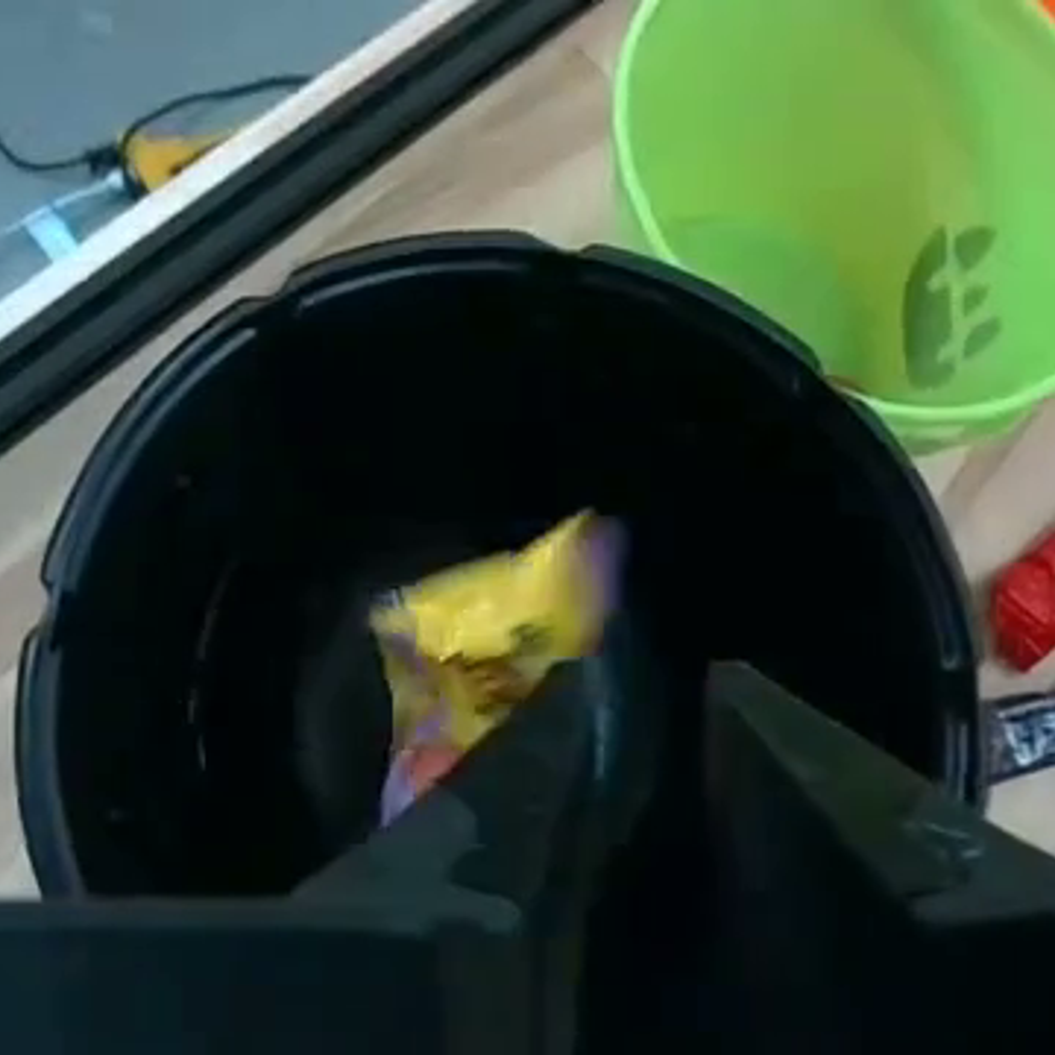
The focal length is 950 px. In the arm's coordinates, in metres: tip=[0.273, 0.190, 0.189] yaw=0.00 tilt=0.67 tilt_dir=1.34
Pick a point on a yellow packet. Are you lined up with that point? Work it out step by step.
Yellow packet: pixel (490, 637)
Spot straight below the gripper: (491, 781)
Offset right in the picture ≈ -0.006 m
Offset up in the picture ≈ 0.037 m
Picture right, in the arm's axes = (cos(yaw), sin(yaw)) = (cos(0.00), sin(0.00)) = (1.000, 0.000)
Picture up, in the arm's axes = (-sin(yaw), cos(yaw)) = (0.000, 1.000)
Move = offset right × picture right + offset up × picture up = -0.006 × (1.000, 0.000) + 0.037 × (0.000, 1.000) = (-0.006, 0.037) m
Goal = tip + move = (0.273, 0.190) + (-0.006, 0.037) = (0.267, 0.227) m
Distance to move = √((-0.006)² + 0.037²) = 0.037 m
Lined up (within 0.02 m)? 0.037 ≥ 0.02, so no
